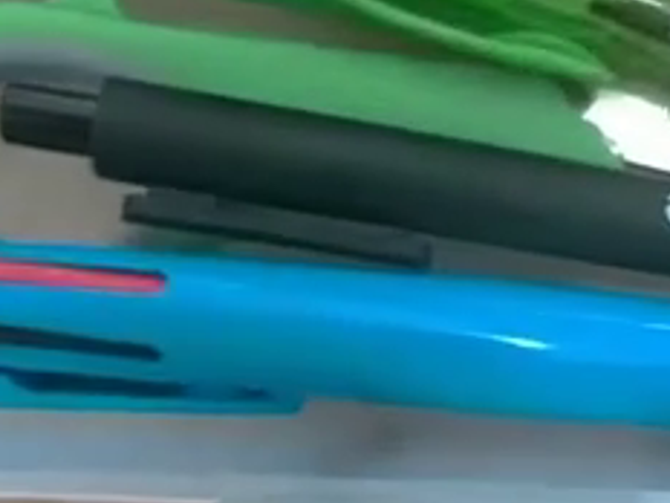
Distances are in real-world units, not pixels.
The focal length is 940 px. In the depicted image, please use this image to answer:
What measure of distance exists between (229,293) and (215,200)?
0.033ft

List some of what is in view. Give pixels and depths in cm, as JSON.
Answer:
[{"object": "blue pen", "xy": [454, 342], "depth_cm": 7.3}]

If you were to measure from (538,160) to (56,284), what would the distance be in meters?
0.04

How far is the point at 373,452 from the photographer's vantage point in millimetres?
96

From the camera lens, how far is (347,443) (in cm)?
9.8

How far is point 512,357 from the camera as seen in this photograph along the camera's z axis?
0.07 metres

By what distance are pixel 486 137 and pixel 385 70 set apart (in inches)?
0.40

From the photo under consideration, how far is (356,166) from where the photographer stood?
7.8 centimetres

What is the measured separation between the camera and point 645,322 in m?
0.07

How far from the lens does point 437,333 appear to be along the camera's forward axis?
74 millimetres

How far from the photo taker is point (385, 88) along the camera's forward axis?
0.08m

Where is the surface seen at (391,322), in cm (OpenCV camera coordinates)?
(0.5, 0.6, 7.4)

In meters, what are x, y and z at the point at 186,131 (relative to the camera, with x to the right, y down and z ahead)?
(-0.012, -0.010, 0.079)

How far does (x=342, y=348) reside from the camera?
7.4 cm

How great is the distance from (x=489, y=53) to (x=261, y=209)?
0.91 inches
